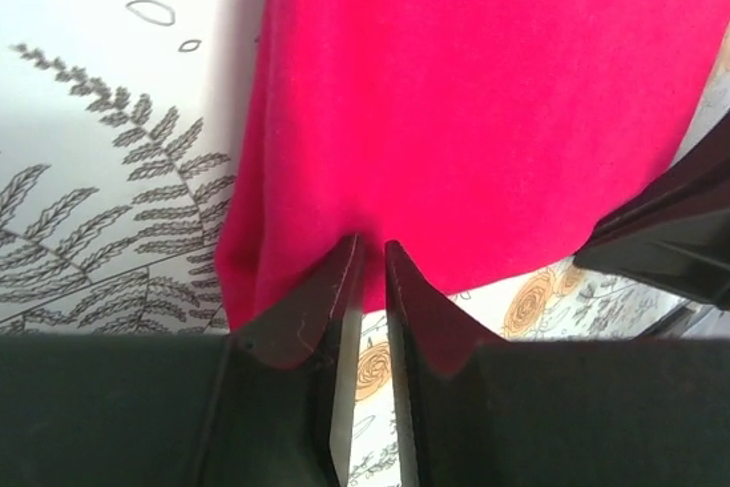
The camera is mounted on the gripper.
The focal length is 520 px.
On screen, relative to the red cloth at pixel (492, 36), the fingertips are lower.
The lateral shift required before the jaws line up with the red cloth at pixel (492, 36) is 3.7 cm right.
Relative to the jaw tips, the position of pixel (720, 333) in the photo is lower.
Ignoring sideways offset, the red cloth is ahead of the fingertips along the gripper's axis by 5.3 cm.
